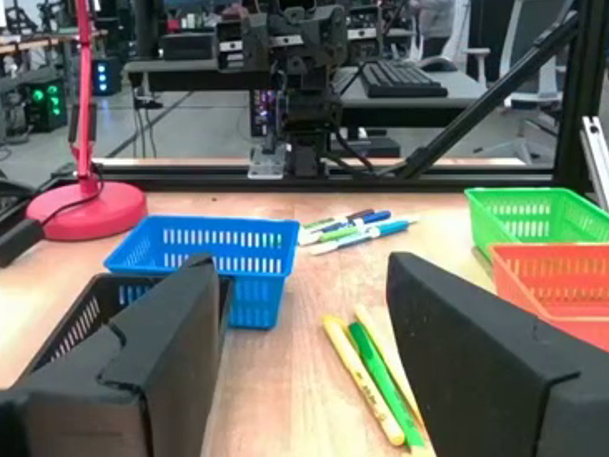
[request] need to line the fingers up with the green marker near (368, 354), which way, left or right?
[reply] right
[request] How much do the fingers need to go left or right to get in line with the blue tray near (250, 245)? Give it in cm. Roughly is fine. Leave out the unit. Count right as positive.
[reply] -1
[request] How far is the green marker near (368, 354) in front of your fingers, counting only the direction they point? Give it in cm. Roughly is fine. Leave out the unit.
[reply] 23
[request] Along the gripper frame's vertical axis, how far is the green marker near (368, 354) from where the gripper points? Give it in cm. Roughly is fine. Leave out the unit. Count down as positive.
[reply] 20
[request] In the direction the gripper is pointing, how far off is the blue tray near (250, 245)? Give it in cm. Roughly is fine. Leave out the unit.
[reply] 37
